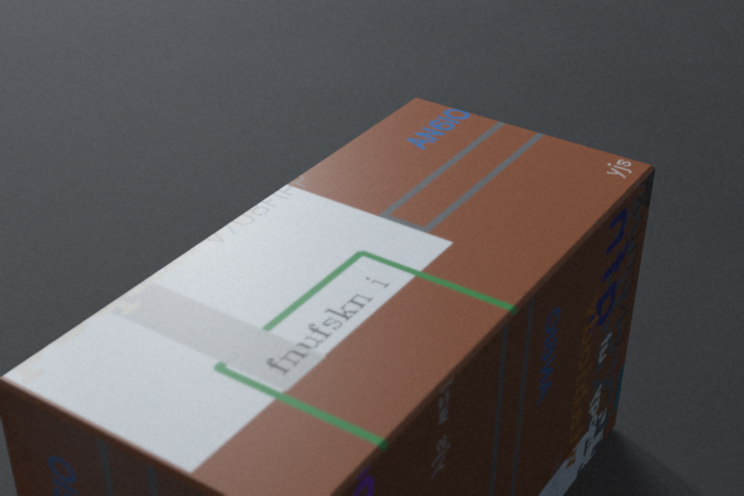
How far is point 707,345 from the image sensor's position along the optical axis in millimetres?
308

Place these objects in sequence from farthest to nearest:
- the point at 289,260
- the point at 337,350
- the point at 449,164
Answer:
the point at 449,164, the point at 289,260, the point at 337,350

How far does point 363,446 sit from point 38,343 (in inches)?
6.36

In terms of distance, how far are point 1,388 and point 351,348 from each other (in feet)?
0.18

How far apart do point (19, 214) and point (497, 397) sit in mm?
207

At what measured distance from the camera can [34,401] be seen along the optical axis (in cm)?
17.8

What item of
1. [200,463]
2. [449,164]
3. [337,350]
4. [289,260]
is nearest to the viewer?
[200,463]

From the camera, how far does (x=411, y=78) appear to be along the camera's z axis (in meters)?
0.45

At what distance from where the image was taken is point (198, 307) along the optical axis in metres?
0.20

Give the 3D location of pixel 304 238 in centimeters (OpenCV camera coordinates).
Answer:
(-1.2, -0.2, 21.6)

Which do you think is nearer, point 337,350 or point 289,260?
point 337,350

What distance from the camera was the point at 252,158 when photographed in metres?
0.39

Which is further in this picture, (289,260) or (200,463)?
(289,260)

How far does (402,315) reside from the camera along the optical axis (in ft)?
0.64

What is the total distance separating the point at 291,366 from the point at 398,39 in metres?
0.32

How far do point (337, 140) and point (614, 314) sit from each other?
17.4 cm

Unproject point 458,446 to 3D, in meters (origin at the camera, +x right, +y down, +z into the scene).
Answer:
(0.014, 0.033, 0.195)

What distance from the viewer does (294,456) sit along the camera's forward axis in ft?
0.55

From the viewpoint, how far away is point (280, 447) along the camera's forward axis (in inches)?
6.64

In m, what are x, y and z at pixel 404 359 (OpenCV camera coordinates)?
(0.005, 0.018, 0.186)

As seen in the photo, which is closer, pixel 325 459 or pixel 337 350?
pixel 325 459

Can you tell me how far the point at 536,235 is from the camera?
218 millimetres
